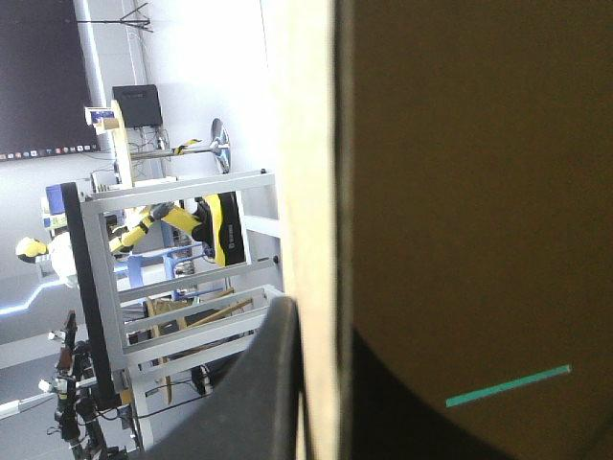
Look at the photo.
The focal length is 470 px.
In this picture, how far from the camera is the point at (x=78, y=170), in centimeters? Round it. Digits only.
Answer:
383
Which one is farther, camera-wise: the point at (x=42, y=99) or the point at (x=376, y=369)?
Answer:
point at (x=42, y=99)
At what distance from the camera does the point at (x=126, y=80) appear, in centimeters? Round it. Digits only.
Answer:
393
Find the distance between the point at (x=283, y=402) and the camera. (in centimeters) Round it. Digits only.
Answer:
7
